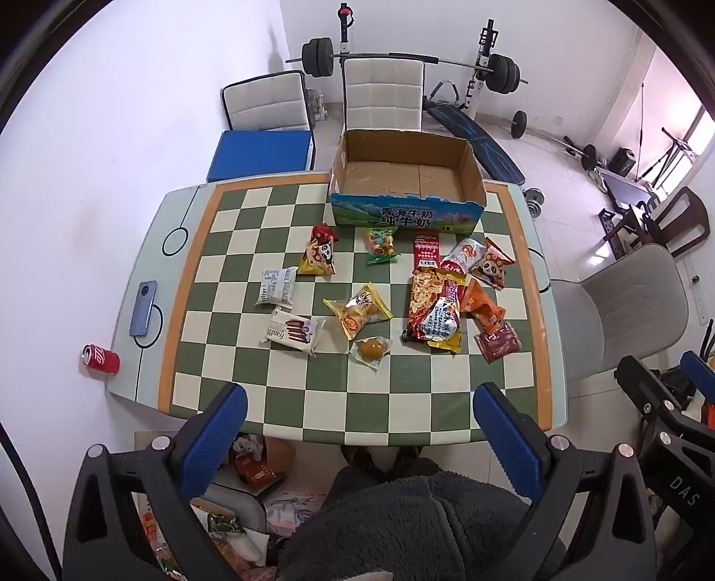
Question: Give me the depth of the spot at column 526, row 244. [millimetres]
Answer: ~572 millimetres

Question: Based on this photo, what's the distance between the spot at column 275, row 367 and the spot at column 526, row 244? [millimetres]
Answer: ~625 millimetres

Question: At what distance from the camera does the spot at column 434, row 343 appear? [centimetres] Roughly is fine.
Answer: ~49 centimetres

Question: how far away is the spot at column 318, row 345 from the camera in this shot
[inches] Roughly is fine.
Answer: ~20 inches

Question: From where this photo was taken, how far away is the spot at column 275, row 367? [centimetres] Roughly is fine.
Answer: ~48 centimetres

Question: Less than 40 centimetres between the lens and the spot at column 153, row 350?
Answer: no

